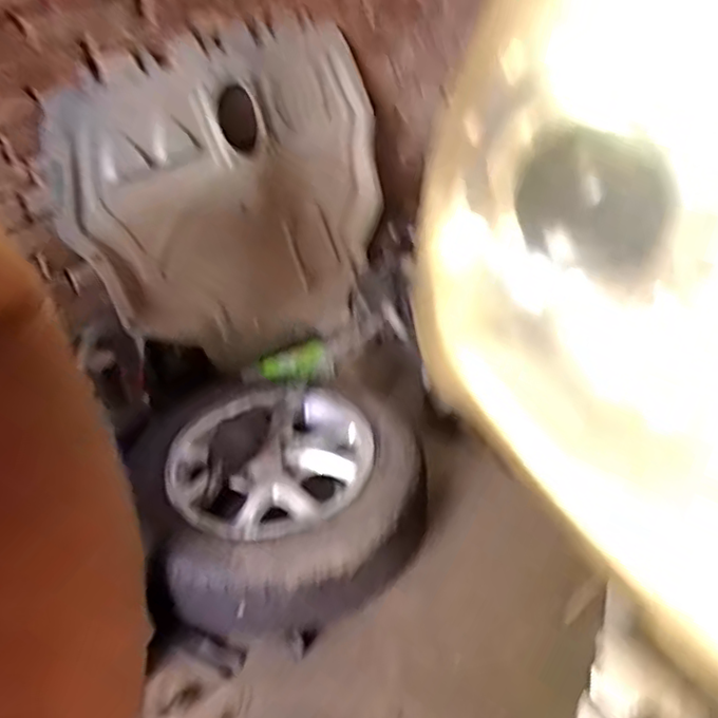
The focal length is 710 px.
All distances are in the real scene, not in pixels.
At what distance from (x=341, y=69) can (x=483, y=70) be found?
175.0 centimetres

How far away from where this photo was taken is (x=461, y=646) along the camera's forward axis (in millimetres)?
1232

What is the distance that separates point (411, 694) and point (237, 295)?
3.326ft

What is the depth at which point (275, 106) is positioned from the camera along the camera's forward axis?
5.994 feet

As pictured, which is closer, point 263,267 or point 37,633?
point 37,633

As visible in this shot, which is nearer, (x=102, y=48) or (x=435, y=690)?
(x=435, y=690)

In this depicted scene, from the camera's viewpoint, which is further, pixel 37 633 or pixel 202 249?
pixel 202 249

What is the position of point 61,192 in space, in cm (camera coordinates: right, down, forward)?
(-58.5, -32.7, 140.5)

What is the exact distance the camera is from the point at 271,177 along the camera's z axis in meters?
1.718

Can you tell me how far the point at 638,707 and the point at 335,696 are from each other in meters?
0.994

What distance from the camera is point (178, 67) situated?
156.7cm

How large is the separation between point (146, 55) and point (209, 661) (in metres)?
1.197

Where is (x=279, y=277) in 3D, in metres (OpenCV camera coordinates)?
(-0.202, -0.207, 1.806)

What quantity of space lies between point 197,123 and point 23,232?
0.452 meters

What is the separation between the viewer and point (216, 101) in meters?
1.647

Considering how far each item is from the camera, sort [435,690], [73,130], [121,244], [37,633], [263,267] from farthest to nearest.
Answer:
[263,267] > [121,244] > [73,130] > [435,690] > [37,633]

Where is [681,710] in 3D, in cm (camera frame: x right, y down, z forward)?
(9.7, 10.6, 21.6)

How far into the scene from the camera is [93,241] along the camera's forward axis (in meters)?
1.509

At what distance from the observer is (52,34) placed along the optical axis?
135.5 centimetres

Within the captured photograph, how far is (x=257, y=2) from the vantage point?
1.685m

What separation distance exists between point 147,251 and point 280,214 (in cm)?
34.8

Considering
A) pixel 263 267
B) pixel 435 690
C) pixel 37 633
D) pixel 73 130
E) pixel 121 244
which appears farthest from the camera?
pixel 263 267

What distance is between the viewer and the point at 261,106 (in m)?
1.789
